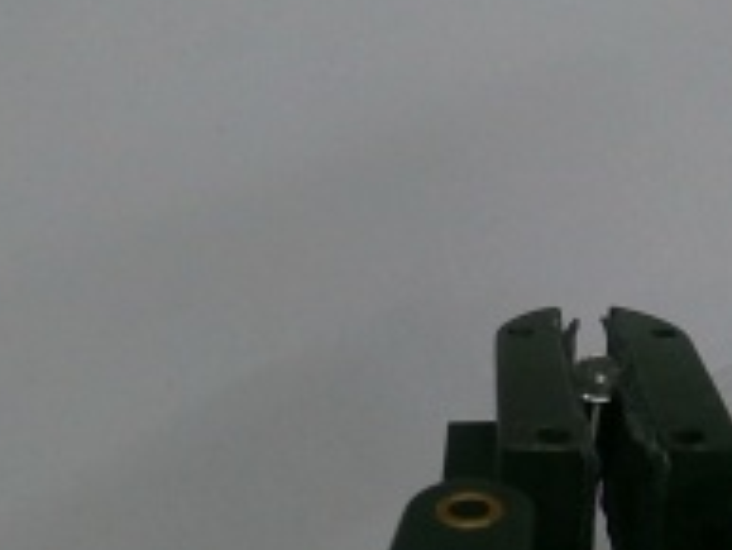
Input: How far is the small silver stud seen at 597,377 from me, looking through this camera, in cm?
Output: 9.6 cm from the camera.
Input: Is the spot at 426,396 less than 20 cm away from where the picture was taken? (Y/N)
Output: Y.
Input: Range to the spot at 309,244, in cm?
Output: 18.7 cm.
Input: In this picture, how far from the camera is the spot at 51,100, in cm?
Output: Its depth is about 22.0 cm.
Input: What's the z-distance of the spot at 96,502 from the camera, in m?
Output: Depth: 0.160 m.
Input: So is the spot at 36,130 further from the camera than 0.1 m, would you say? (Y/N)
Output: Y.
